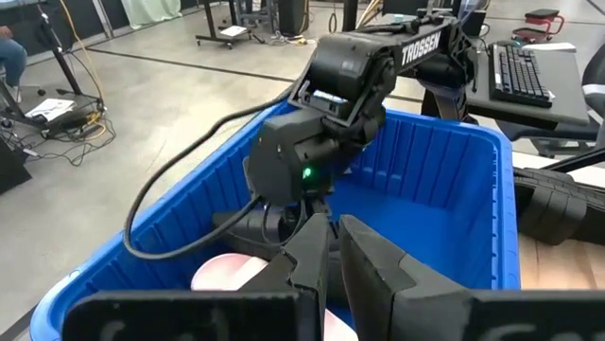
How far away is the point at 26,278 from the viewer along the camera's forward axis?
1.449 metres

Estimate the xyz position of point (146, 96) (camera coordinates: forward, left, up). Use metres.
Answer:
(2.999, 1.569, 0.758)

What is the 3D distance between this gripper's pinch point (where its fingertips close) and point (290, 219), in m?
0.311

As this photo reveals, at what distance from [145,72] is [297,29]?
2.045m

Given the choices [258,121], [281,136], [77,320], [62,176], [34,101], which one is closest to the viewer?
[77,320]

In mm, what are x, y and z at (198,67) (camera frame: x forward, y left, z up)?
(3552, 1248, 1226)

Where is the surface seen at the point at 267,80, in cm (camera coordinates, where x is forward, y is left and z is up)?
(319.1, 39.8, 95.9)

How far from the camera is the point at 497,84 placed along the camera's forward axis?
907 millimetres

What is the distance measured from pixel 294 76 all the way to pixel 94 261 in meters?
3.160

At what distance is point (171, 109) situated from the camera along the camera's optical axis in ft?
9.097

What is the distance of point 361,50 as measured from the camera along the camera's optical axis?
10.25 inches

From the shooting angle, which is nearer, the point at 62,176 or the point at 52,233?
the point at 52,233

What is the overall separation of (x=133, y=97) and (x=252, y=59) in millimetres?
1420

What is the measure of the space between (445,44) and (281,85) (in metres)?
2.827

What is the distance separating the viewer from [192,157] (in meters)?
2.178

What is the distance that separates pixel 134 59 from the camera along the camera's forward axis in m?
3.835

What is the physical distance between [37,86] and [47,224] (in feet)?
6.942

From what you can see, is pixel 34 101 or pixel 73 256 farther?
pixel 34 101

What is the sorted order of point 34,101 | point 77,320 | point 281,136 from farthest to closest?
point 34,101 → point 281,136 → point 77,320

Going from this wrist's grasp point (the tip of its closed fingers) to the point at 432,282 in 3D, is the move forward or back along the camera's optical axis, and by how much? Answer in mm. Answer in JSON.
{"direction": "back", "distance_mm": 50}

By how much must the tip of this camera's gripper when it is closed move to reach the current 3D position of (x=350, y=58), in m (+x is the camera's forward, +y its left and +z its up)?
(0.155, -0.029, 0.118)

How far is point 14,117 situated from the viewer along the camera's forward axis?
2.451 metres

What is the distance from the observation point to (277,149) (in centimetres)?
26.4

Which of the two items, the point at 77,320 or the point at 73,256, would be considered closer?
the point at 77,320

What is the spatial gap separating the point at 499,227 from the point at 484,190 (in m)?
0.137

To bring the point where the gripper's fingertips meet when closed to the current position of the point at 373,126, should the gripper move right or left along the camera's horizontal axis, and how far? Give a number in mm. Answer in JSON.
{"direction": "right", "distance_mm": 57}

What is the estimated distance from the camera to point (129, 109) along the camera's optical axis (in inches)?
109.95
